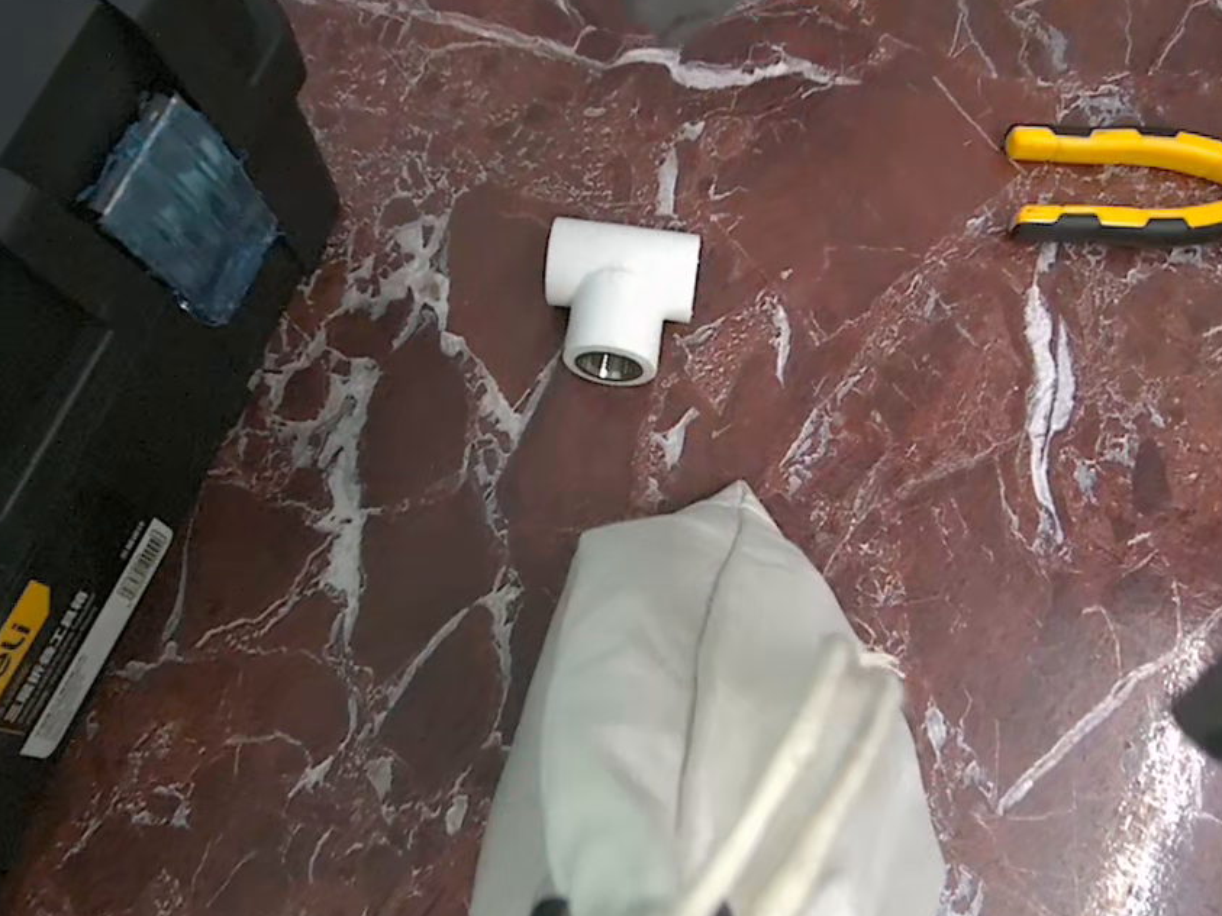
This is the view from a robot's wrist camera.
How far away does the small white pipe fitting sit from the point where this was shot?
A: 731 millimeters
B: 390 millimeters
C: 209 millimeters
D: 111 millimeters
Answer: B
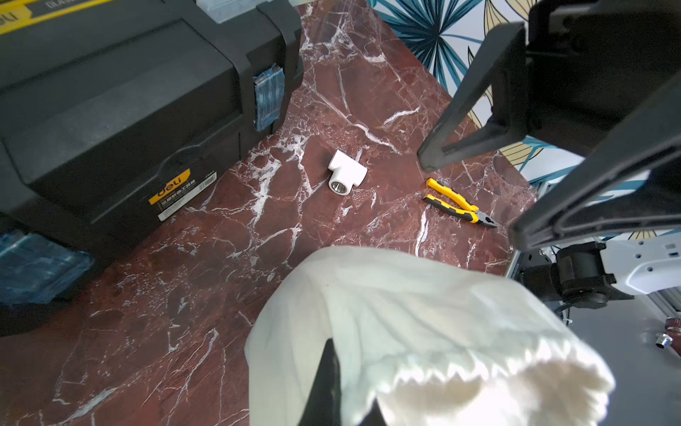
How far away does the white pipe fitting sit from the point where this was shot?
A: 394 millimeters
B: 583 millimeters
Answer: A
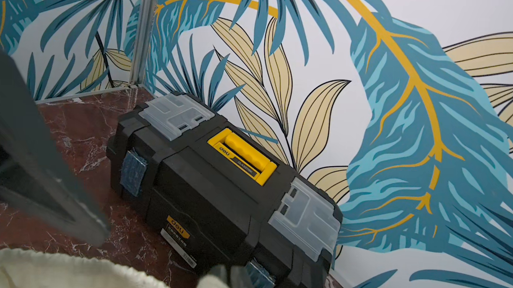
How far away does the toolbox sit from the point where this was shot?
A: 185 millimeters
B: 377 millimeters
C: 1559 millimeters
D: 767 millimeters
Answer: B
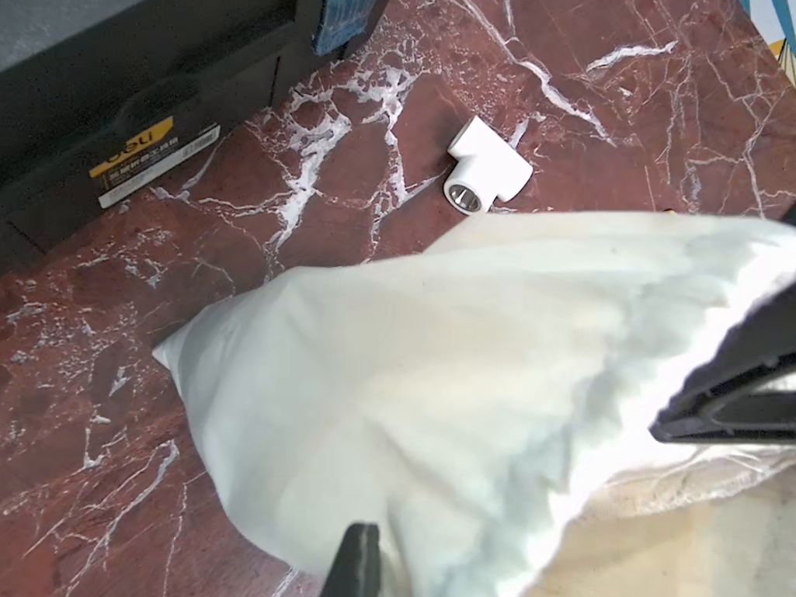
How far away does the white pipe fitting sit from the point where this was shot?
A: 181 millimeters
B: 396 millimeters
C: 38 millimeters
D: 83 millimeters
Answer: B
